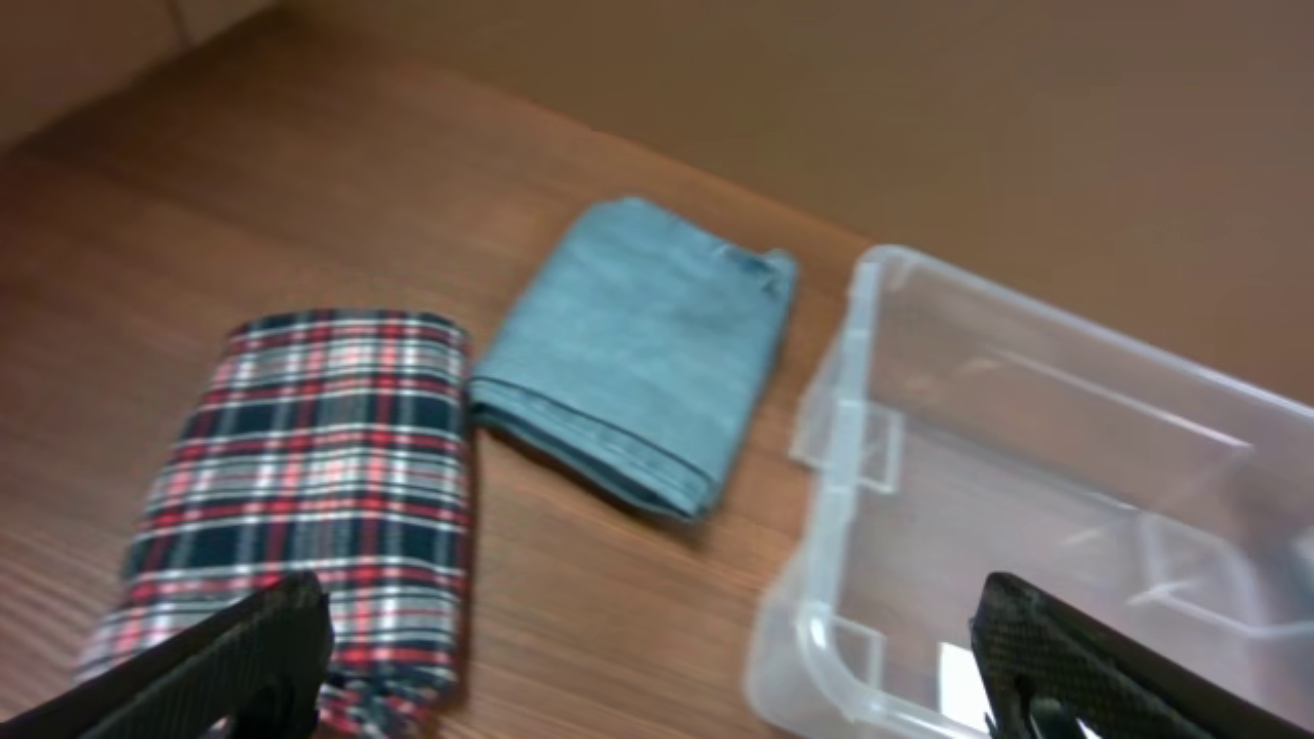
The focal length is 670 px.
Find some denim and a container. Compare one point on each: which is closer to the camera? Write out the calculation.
Denim: pixel (623, 370), depth ≈ 42.1 cm
Container: pixel (1023, 448), depth ≈ 50.2 cm
Compare the depths: 42.1 < 50.2
Answer: denim
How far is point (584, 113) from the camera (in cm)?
63.0
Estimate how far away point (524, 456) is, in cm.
42.4
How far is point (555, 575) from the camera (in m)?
0.383
